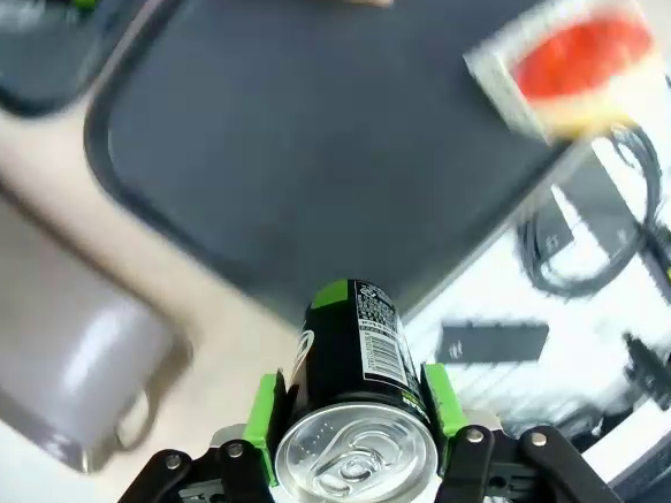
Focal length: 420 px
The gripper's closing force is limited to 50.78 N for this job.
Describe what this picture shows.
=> A gripper with green-lined fingers holds a black and green drink can near a dark tray, with a shiny grey container, a red and white packet and a coiled black cable around it.
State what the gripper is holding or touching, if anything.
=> The gripper is holding a black and green drink can.
What depth would a depth sensor at the camera report for the point at <425, 234>?
=> I'd say 11.2 inches.
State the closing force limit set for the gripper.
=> The closing force limit is 50.78 N.
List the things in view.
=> Drink can, gripper, dark tray, grey container, red and white packet, black cable
